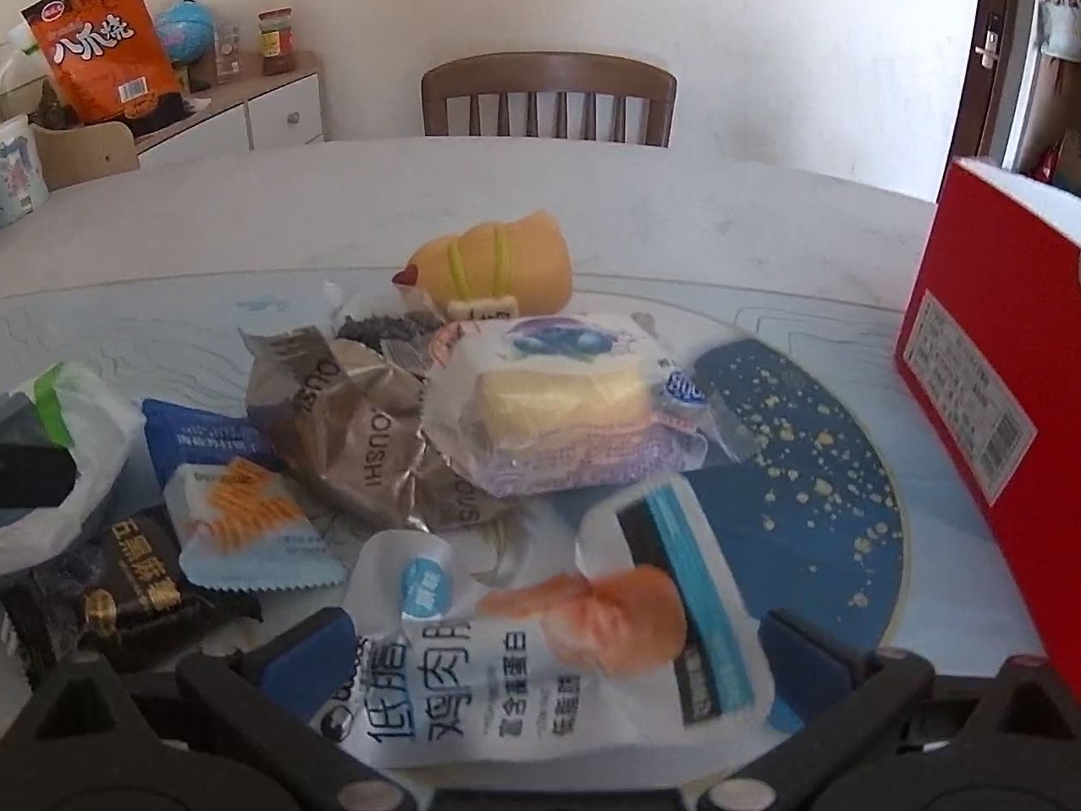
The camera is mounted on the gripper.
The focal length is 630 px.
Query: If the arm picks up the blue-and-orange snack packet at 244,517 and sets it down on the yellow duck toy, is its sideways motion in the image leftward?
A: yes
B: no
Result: B
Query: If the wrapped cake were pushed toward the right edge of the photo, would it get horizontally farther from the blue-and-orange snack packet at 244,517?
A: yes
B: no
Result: A
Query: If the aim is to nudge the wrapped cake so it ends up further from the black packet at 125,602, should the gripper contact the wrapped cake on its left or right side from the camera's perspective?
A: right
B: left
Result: B
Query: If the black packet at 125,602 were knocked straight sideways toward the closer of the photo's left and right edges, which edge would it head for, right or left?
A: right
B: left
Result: B
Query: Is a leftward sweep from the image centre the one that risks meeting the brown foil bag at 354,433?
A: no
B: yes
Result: B
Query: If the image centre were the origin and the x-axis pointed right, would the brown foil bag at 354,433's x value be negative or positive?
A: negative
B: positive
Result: A
